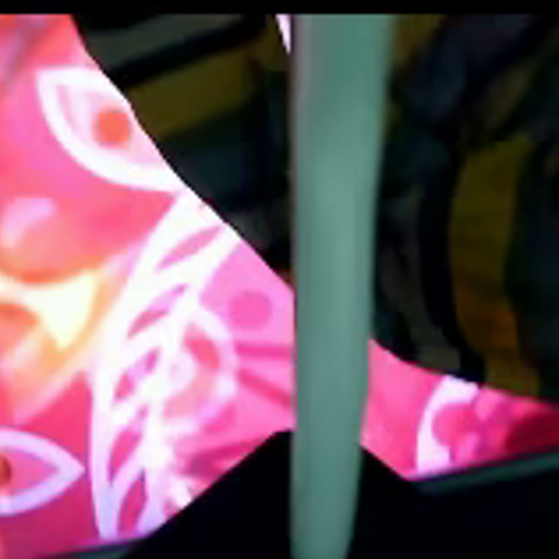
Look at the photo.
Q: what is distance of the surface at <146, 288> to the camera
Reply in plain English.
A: From where the picture was taken, the surface at <146, 288> is about 45.6 cm away.
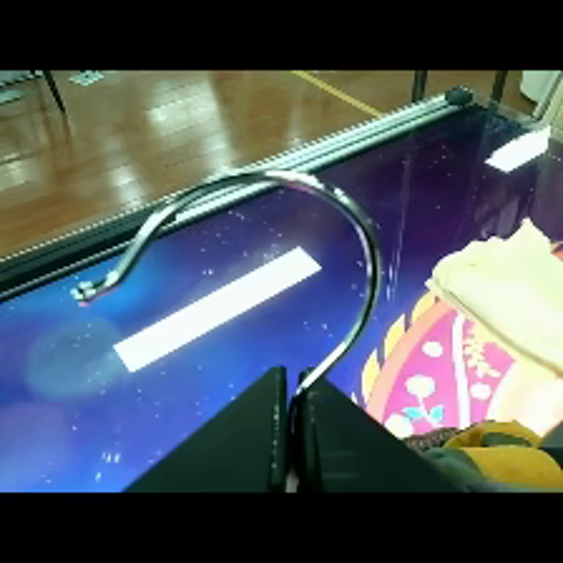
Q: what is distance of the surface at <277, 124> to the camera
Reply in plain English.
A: From where the picture was taken, the surface at <277, 124> is about 251.7 cm away.
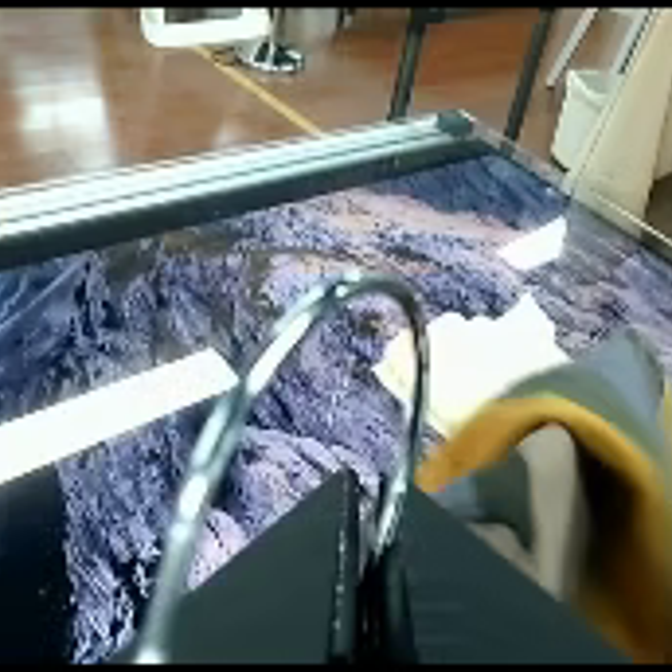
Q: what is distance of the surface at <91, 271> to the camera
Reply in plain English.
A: From where the picture was taken, the surface at <91, 271> is about 85.4 cm away.
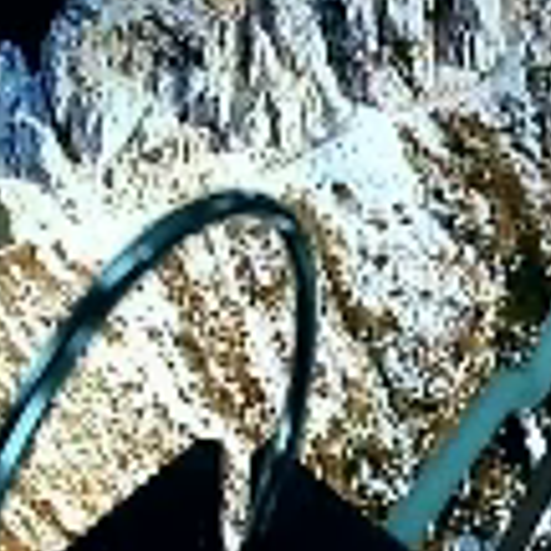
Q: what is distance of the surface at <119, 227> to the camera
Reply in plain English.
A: From where the picture was taken, the surface at <119, 227> is about 55.4 cm away.
